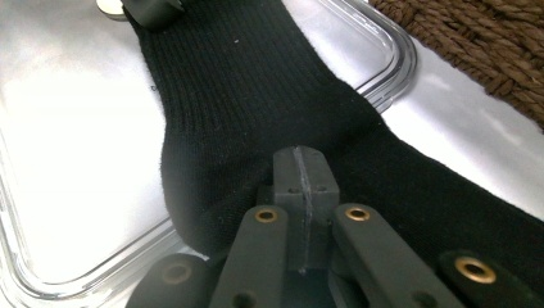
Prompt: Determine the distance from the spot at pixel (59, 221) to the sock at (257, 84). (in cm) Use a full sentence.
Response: distance from the spot at pixel (59, 221) to the sock at (257, 84) is roughly 9.8 centimetres

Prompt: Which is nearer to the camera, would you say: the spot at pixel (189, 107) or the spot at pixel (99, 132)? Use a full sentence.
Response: From the camera's viewpoint, the closer of the spot at pixel (189, 107) and the spot at pixel (99, 132) is the spot at pixel (189, 107).

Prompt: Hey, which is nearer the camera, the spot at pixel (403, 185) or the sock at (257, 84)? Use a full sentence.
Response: Out of the spot at pixel (403, 185) and the sock at (257, 84), closest to the camera is the spot at pixel (403, 185).

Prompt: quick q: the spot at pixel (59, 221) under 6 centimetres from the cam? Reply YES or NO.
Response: NO

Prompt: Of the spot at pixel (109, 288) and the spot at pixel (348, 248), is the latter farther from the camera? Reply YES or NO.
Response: NO

